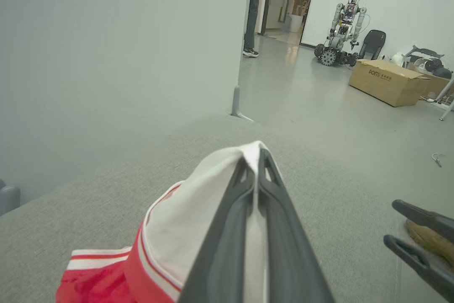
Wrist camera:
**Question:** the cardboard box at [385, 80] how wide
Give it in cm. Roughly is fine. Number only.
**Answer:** 39

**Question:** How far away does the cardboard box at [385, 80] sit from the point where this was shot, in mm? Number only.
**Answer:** 2001

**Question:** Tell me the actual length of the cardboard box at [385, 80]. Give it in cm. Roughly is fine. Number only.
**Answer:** 74

